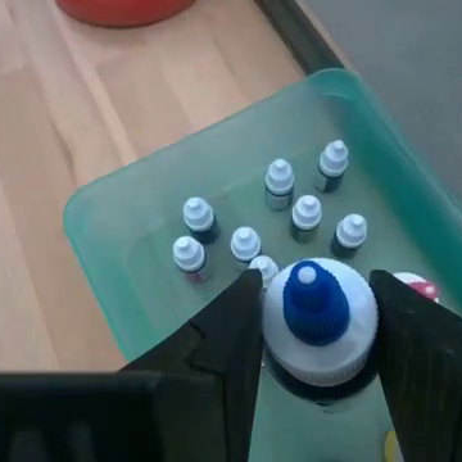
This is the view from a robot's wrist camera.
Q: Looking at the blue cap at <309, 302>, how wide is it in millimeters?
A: 13 millimetres
